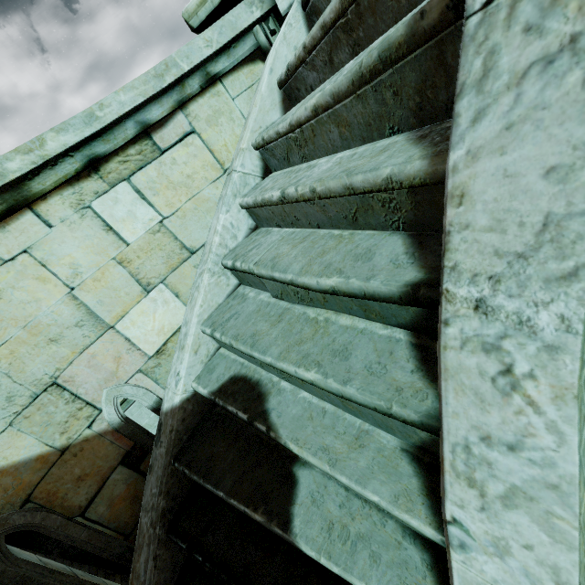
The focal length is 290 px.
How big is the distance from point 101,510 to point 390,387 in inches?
101

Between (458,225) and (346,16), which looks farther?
(346,16)

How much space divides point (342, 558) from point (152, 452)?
1799mm

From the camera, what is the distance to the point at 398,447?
1.09m

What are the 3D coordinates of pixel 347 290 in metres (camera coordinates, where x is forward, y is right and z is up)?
(1.12, 0.21, 0.01)

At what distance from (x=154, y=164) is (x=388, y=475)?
2.74 meters

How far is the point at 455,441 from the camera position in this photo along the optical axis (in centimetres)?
72

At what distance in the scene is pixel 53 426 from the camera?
2.10 metres

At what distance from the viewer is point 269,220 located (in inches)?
86.4

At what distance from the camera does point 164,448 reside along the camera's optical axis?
2.22 meters

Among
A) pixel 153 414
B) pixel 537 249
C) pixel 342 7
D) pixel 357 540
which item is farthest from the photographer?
pixel 153 414

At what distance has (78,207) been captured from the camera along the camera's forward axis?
2.25 metres

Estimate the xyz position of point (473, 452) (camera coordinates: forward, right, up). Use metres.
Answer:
(0.69, 0.42, -0.38)

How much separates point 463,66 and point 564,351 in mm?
599

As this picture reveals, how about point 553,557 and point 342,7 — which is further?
point 342,7

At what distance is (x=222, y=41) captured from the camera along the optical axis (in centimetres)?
238

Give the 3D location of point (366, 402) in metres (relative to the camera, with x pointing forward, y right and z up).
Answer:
(0.98, 0.25, -0.37)

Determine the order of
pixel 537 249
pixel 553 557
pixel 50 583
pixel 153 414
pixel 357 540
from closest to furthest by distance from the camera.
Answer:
pixel 537 249 < pixel 553 557 < pixel 357 540 < pixel 50 583 < pixel 153 414

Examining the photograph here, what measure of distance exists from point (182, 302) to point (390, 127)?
88.7 inches

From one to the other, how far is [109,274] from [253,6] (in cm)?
245

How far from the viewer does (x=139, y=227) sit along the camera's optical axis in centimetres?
250

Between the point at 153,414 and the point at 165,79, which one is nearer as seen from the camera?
the point at 165,79

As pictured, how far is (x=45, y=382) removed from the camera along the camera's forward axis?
2.10 m
